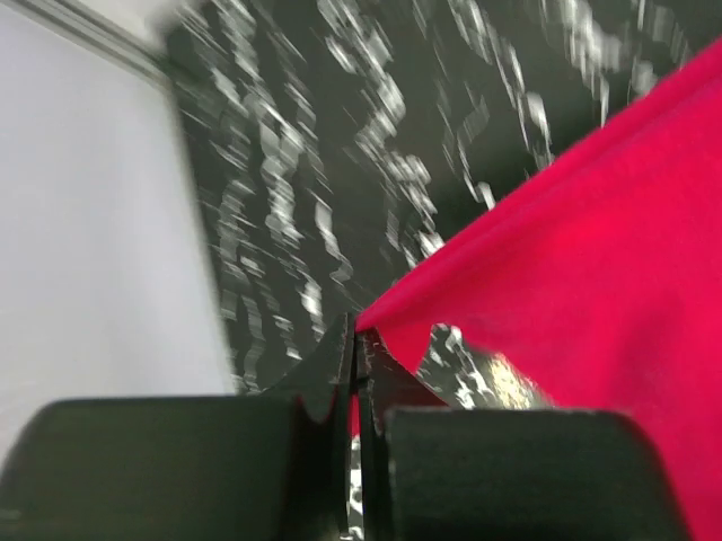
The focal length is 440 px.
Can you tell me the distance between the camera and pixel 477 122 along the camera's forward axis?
1.114 ft

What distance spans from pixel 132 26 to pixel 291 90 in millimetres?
267

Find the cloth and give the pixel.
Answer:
(587, 259)

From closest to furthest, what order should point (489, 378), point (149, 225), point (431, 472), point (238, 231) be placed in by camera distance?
point (431, 472) < point (489, 378) < point (238, 231) < point (149, 225)

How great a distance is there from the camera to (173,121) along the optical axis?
49.2cm

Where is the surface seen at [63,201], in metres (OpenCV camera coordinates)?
(-0.277, -0.068, 0.402)

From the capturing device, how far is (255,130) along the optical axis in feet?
1.438

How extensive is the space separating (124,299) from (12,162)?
0.483ft

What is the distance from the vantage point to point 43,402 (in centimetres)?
32.9

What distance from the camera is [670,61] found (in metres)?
0.286

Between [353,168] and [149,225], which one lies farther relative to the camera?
[149,225]

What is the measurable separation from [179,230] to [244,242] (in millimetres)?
92

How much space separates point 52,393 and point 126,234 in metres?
0.174

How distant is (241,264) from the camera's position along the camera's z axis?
43.3 centimetres

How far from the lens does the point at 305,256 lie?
0.401 m

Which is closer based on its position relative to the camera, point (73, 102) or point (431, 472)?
point (431, 472)

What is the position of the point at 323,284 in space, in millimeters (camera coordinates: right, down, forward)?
(-35, 9, 391)

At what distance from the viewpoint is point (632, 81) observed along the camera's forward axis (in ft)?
0.967
